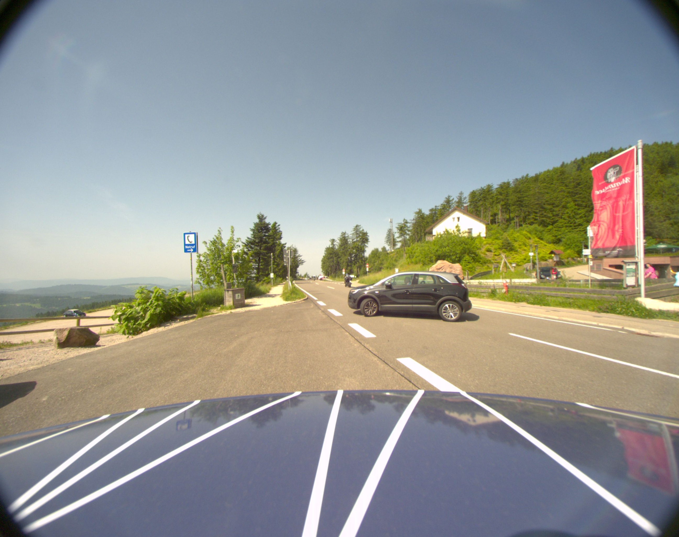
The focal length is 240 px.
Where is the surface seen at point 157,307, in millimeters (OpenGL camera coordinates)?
(-6190, -1234, -8059)

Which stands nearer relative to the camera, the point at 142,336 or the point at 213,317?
the point at 142,336

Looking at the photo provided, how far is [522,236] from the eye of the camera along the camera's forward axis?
44.8 m

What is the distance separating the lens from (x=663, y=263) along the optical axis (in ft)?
71.6

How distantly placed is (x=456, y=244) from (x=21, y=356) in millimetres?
39730

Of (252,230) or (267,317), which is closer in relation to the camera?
(267,317)

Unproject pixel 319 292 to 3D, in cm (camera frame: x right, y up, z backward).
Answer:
(-182, -182, -2049)

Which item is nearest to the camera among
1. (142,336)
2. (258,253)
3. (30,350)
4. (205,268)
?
(142,336)

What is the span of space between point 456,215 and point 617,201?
45.1 meters

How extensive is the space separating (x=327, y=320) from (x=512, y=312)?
8.03 meters

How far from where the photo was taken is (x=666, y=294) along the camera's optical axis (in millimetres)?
8881

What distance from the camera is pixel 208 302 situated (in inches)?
445

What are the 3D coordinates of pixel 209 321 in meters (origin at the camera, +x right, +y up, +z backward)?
(-5.03, -1.90, -9.10)

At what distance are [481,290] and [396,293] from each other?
9.09 m

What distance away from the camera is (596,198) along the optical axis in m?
9.90

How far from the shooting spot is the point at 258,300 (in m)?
15.1

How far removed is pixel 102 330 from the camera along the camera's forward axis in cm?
1283

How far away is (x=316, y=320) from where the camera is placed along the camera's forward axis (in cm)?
832

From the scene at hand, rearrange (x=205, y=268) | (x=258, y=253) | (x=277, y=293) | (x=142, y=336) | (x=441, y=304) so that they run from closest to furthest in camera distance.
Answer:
(x=441, y=304) → (x=142, y=336) → (x=205, y=268) → (x=277, y=293) → (x=258, y=253)

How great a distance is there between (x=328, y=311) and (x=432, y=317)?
422 cm

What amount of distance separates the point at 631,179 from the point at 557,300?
5.16 m

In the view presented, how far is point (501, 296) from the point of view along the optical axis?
13055 millimetres

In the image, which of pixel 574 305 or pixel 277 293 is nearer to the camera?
pixel 574 305
